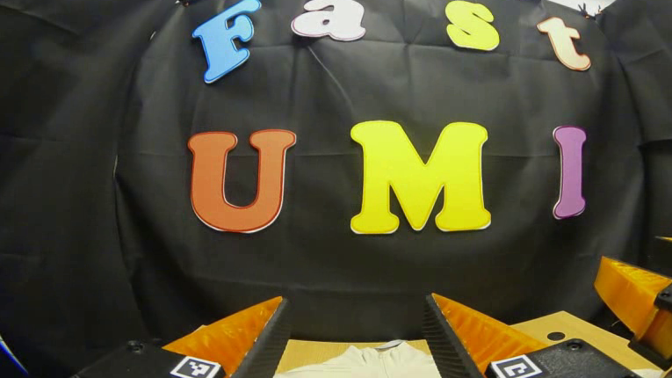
**Question:** How far off is the light wooden table at pixel (x=330, y=352) from whoever took this picture?
(A) 55.4 cm
(B) 86.5 cm
**Answer:** (A)

**Question:** Looking at this photo, what's the depth of the spot at (x=336, y=39)?
(A) 19.5 cm
(B) 119.0 cm
(C) 35.6 cm
(D) 65.1 cm
**Answer:** (D)

**Question:** In this picture, how far from the camera is the spot at (x=380, y=10)?
(A) 35.4 cm
(B) 64.4 cm
(C) 19.4 cm
**Answer:** (B)

**Question:** Measure how far the light wooden table at pixel (x=330, y=352) and the spot at (x=380, y=10) are from each other.
(A) 265.2 cm
(B) 102.7 cm
(C) 165.0 cm
**Answer:** (B)

